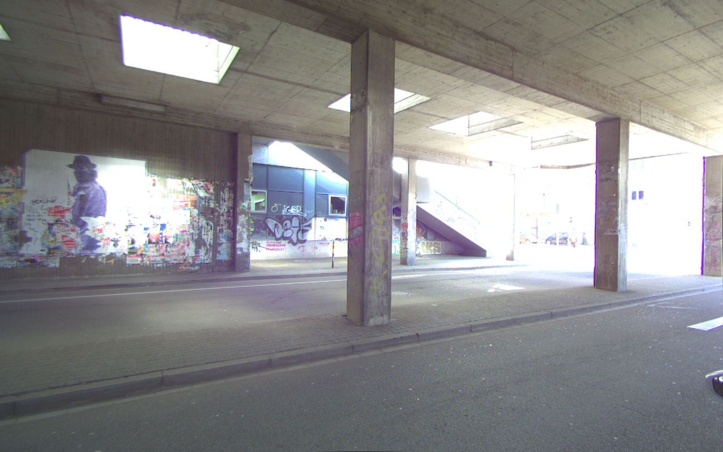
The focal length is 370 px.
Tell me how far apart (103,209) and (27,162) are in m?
1.99

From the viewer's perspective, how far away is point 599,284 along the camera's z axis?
9193mm

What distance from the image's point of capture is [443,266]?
15.6m

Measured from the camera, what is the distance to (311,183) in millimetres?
17551

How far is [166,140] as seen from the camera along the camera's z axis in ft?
37.1

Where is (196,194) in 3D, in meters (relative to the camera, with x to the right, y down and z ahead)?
(-5.34, -1.05, 11.77)

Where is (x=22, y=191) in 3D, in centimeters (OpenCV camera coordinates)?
(-884, -93, 960)

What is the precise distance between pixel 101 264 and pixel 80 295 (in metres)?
3.06

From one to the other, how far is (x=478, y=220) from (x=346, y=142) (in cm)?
1681

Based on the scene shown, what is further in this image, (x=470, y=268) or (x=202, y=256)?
(x=470, y=268)

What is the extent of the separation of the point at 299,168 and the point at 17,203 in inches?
390

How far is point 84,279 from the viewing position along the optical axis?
9.61 m

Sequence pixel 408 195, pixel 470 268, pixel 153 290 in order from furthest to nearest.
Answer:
pixel 408 195 > pixel 470 268 > pixel 153 290

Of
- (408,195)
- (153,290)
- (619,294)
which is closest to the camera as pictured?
(619,294)

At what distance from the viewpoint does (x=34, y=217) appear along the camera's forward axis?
9.74 m

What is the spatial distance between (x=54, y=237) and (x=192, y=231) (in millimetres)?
3381

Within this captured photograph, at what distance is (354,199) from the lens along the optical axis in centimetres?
537

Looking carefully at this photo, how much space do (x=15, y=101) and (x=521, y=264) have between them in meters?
18.3

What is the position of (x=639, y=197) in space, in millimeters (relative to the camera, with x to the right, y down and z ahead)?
(30967, -3374, 41700)

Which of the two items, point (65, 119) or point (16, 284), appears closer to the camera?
point (16, 284)

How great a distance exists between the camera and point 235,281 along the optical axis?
1036 centimetres

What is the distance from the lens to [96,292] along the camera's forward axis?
27.4 ft

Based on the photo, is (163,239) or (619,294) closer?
(619,294)
